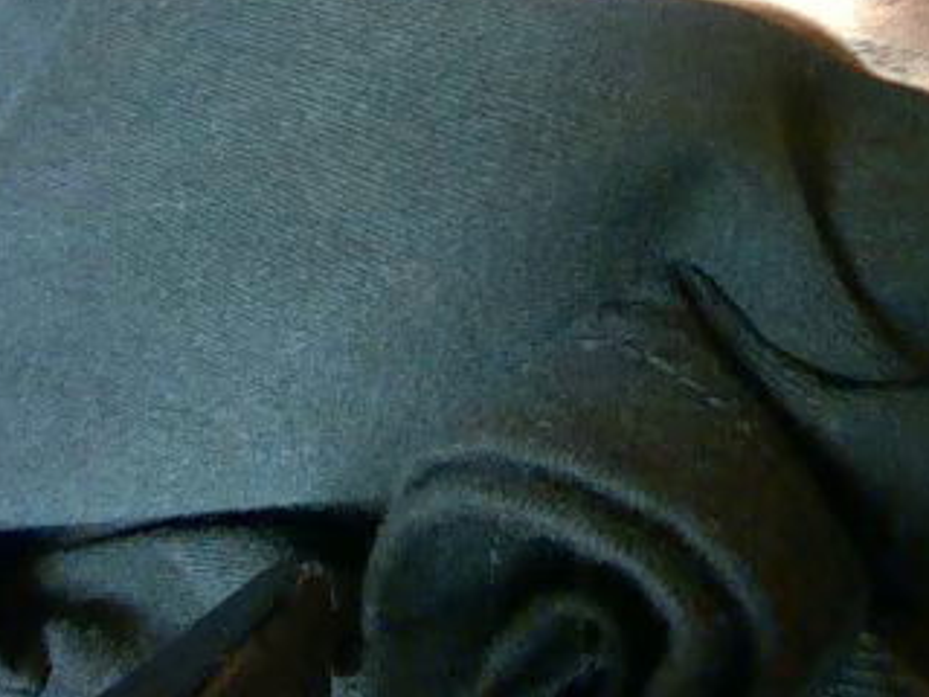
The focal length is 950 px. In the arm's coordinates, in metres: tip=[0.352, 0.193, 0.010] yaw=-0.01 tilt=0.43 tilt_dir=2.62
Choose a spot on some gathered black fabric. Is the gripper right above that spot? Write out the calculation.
Gathered black fabric: at (210, 254)
Going straight down, the gripper lands at: (564, 611)
Offset right in the picture ≈ -0.047 m
Offset up in the picture ≈ 0.032 m
Picture right, in the arm's axes = (cos(yaw), sin(yaw)) = (cos(-0.01), sin(-0.01)) = (1.000, -0.010)
Picture up, in the arm's axes = (-sin(yaw), cos(yaw)) = (0.010, 1.000)
Move = offset right × picture right + offset up × picture up = -0.047 × (1.000, -0.010) + 0.032 × (0.010, 1.000) = (-0.047, 0.032) m
New position = tip + move = (0.352, 0.193) + (-0.047, 0.032) = (0.305, 0.225) m
Length of the move = √((-0.047)² + 0.032²) = 0.057 m
Lined up (within 0.02 m)? 0.057 ≥ 0.02, so no
